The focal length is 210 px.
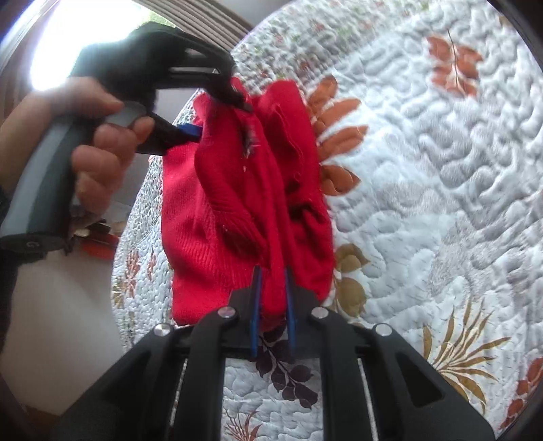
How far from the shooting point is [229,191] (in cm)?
13.6

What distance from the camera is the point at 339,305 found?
12.8 cm

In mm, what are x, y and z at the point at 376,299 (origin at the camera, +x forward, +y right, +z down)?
(114, 65, 49)

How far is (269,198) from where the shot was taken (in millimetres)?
138

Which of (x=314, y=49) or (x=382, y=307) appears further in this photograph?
(x=314, y=49)

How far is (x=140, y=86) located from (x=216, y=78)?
0.165 ft

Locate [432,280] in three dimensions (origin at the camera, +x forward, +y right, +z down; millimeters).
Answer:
(99, 100, 37)

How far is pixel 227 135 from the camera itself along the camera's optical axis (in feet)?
0.47

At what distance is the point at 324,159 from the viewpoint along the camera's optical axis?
162 mm

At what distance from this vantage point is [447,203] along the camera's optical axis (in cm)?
10.4

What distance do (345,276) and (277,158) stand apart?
0.11 m

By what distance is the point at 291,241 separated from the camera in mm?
137

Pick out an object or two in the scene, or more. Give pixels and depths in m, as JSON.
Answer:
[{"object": "white quilted bedspread", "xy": [424, 169], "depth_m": 0.118}]

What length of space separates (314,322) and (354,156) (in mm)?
123

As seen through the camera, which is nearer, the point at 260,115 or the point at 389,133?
the point at 389,133

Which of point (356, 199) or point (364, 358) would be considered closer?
point (364, 358)

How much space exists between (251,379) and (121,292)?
705 millimetres

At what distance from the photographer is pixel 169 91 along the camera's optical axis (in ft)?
4.64
